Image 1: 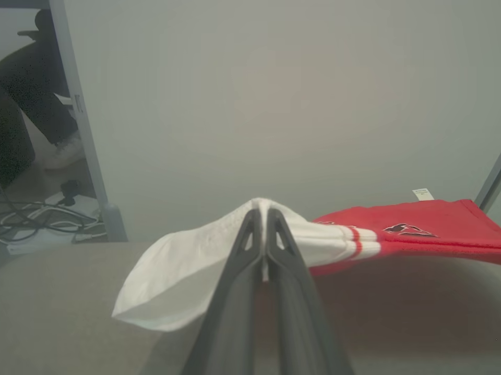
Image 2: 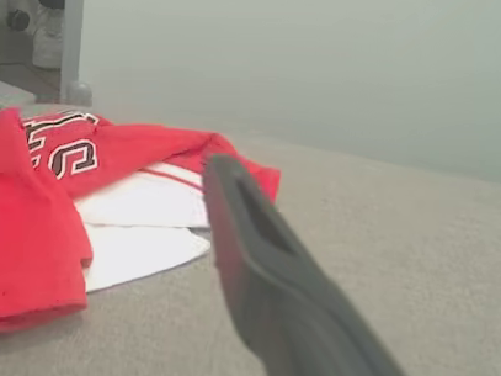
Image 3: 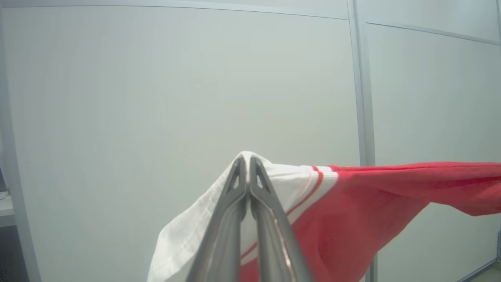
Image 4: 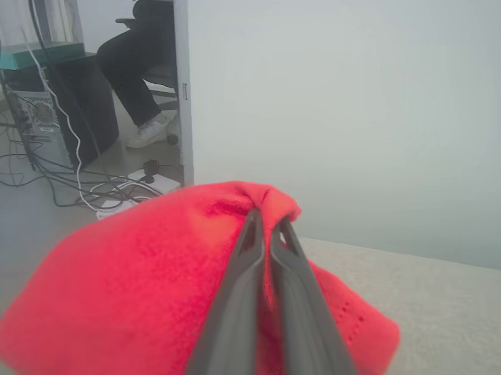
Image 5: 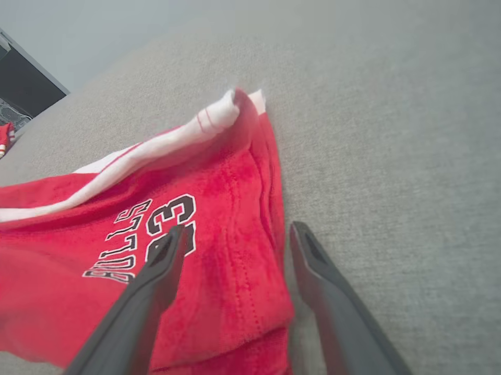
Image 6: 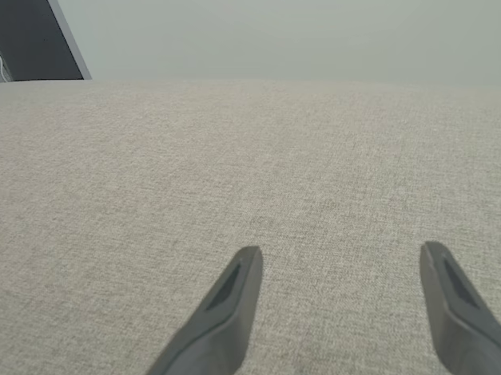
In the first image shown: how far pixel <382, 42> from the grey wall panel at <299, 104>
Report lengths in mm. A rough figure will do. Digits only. 197
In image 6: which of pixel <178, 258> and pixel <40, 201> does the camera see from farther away pixel <40, 201>
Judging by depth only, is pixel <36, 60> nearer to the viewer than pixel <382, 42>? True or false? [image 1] False
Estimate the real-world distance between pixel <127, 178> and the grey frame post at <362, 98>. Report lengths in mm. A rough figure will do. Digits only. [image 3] 626
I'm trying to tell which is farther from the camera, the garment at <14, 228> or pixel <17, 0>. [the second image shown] pixel <17, 0>
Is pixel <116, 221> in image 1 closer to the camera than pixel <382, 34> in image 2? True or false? True
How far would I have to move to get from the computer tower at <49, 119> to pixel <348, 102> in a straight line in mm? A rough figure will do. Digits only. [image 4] 1163
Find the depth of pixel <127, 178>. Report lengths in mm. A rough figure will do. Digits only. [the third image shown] 454
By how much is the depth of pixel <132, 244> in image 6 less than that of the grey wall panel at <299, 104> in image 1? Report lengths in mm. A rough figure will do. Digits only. 345
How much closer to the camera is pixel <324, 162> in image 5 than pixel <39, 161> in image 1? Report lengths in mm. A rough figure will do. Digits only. 1413
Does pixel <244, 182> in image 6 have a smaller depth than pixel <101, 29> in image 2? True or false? True
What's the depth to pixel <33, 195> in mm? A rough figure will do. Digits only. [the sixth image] 264
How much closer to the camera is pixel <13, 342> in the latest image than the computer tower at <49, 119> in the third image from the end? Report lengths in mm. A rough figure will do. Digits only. 921
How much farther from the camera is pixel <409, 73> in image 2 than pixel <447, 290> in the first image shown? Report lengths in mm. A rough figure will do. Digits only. 562
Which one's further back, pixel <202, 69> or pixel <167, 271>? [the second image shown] pixel <202, 69>
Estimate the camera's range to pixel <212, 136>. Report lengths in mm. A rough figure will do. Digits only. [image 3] 476
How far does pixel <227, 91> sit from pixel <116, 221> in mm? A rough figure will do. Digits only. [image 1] 447
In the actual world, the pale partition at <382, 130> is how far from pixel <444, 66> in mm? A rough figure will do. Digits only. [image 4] 157
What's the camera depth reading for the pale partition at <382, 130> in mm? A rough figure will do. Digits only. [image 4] 540
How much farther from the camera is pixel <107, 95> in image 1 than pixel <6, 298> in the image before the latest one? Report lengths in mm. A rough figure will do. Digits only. 414
